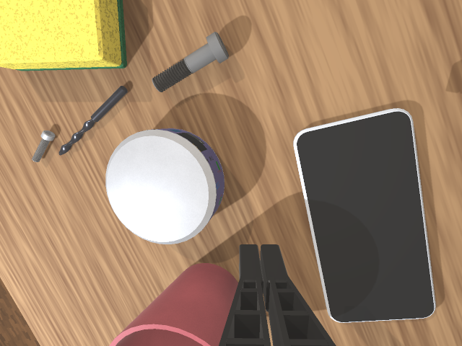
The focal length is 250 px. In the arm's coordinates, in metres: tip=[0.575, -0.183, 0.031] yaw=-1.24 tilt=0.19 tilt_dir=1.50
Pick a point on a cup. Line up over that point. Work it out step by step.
Cup: at (185, 311)
Spot straight below the gripper: (268, 193)
Error right in the image: about -0.046 m
Error up in the image: about -0.056 m
Image right, in the arm's axes = (cos(yaw), sin(yaw)) = (cos(-1.24), sin(-1.24)) = (0.325, -0.946)
Image up, in the arm's axes = (-sin(yaw), cos(yaw)) = (0.946, 0.325)
Move = error right * image right + error up * image up = -0.046 * (0.325, -0.946) + (-0.056) * (0.946, 0.325) = (-0.068, 0.025) m
Target = tip + move = (0.575, -0.183) + (-0.068, 0.025) = (0.507, -0.158) m
Length of the move = sqrt((-0.068)^2 + 0.025^2) = 0.072 m
Lined up before the move (within 0.02 m)? 0.072 >= 0.02, so no
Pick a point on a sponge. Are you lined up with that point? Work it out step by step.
Sponge: at (62, 34)
Spot straight below the gripper: (268, 193)
Error right in the image: about -0.142 m
Error up in the image: about 0.113 m
Image right, in the arm's axes = (cos(yaw), sin(yaw)) = (cos(-1.24), sin(-1.24)) = (0.325, -0.946)
Image up, in the arm's axes = (-sin(yaw), cos(yaw)) = (0.946, 0.325)
Move = error right * image right + error up * image up = -0.142 * (0.325, -0.946) + 0.113 * (0.946, 0.325) = (0.061, 0.171) m
Target = tip + move = (0.575, -0.183) + (0.061, 0.171) = (0.636, -0.012) m
Length of the move = sqrt(0.061^2 + 0.171^2) = 0.182 m
Lined up (within 0.02 m)? 0.182 >= 0.02, so no
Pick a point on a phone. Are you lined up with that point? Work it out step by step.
Phone: at (367, 217)
Spot straight below the gripper: (268, 193)
Error right in the image: about 0.069 m
Error up in the image: about -0.011 m
Image right, in the arm's axes = (cos(yaw), sin(yaw)) = (cos(-1.24), sin(-1.24)) = (0.325, -0.946)
Image up, in the arm's axes = (-sin(yaw), cos(yaw)) = (0.946, 0.325)
Move = error right * image right + error up * image up = 0.069 * (0.325, -0.946) + (-0.011) * (0.946, 0.325) = (0.012, -0.069) m
Target = tip + move = (0.575, -0.183) + (0.012, -0.069) = (0.587, -0.252) m
Length of the move = sqrt(0.012^2 + (-0.069)^2) = 0.070 m
Lined up (within 0.02 m)? 0.070 >= 0.02, so no
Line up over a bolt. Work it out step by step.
Bolt: at (192, 63)
Spot straight below the gripper: (268, 193)
Error right in the image: about -0.055 m
Error up in the image: about 0.095 m
Image right, in the arm's axes = (cos(yaw), sin(yaw)) = (cos(-1.24), sin(-1.24)) = (0.325, -0.946)
Image up, in the arm's axes = (-sin(yaw), cos(yaw)) = (0.946, 0.325)
Move = error right * image right + error up * image up = -0.055 * (0.325, -0.946) + 0.095 * (0.946, 0.325) = (0.072, 0.083) m
Target = tip + move = (0.575, -0.183) + (0.072, 0.083) = (0.647, -0.100) m
Length of the move = sqrt(0.072^2 + 0.083^2) = 0.110 m
Lined up before the move (within 0.02 m)? 0.110 >= 0.02, so no
